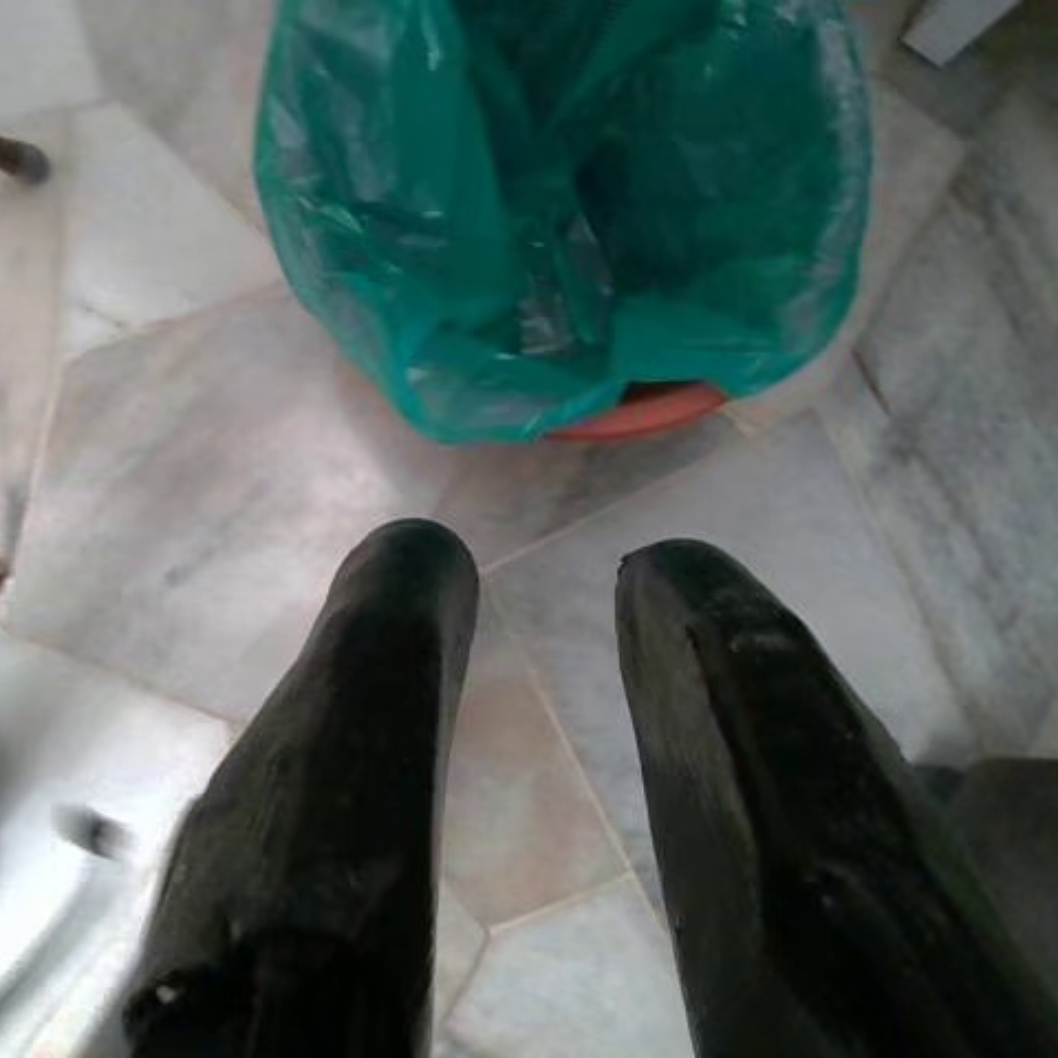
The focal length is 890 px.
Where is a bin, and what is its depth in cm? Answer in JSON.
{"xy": [560, 199], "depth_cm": 60.0}
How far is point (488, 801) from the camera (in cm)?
64.9
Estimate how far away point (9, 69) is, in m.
0.636
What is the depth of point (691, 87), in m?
0.458
